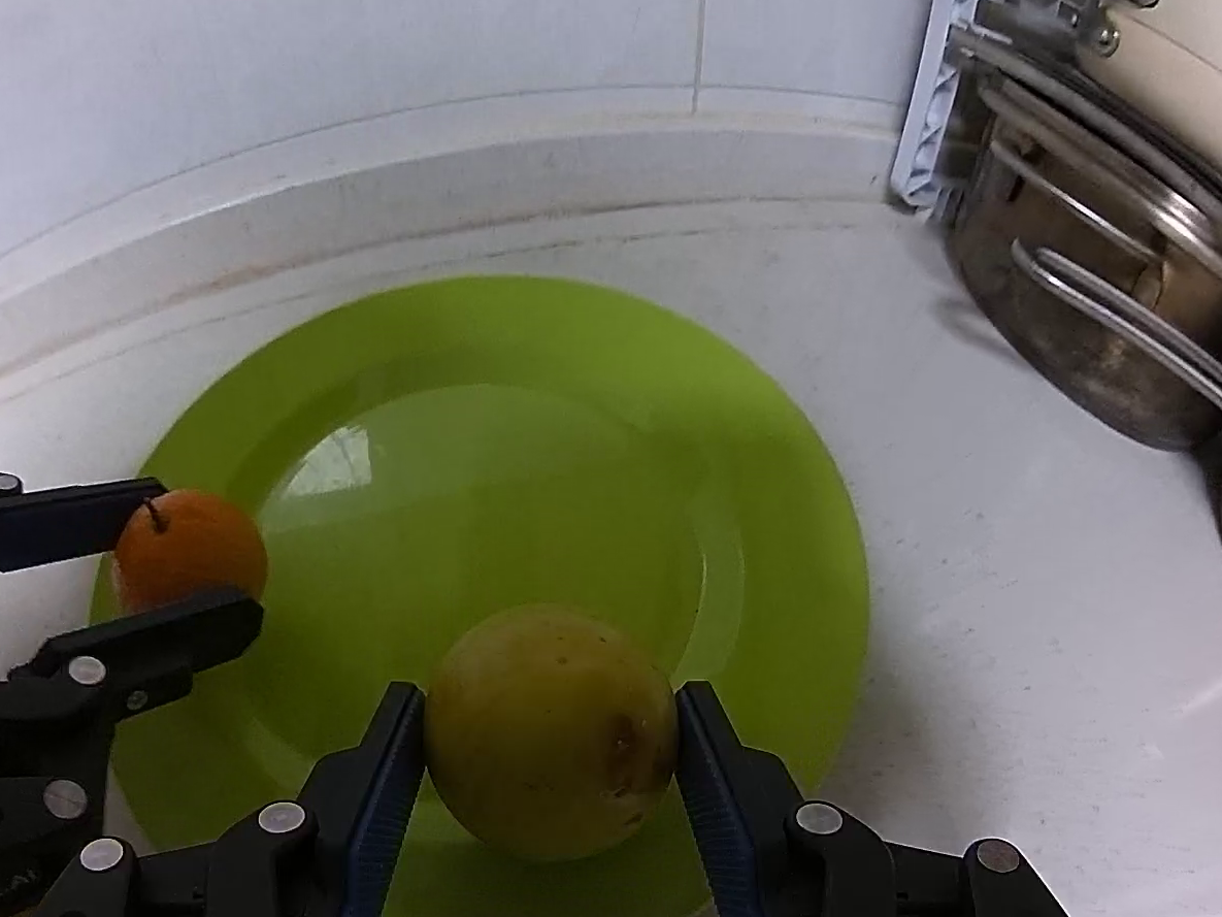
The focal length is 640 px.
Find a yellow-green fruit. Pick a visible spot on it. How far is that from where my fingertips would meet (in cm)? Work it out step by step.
Where the fingertips would meet: at (553, 697), depth ≈ 12.9 cm
Yellow-green fruit: at (548, 716), depth ≈ 9.7 cm
Forward = object depth - fingertip depth = 9.7 - 12.9 = -3.2 cm
Right of the fingertips ≈ -0.1 cm
Down from the fingertips ≈ -0.6 cm
Total distance = √(forward² + right² + down²) = √((-3.2)² + (-0.1)² + (-0.6)²) = 3.3 cm
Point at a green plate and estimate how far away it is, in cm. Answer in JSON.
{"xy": [438, 455], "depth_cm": 19.7}
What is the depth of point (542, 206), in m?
0.283
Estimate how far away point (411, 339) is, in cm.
21.5
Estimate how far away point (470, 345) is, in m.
0.215
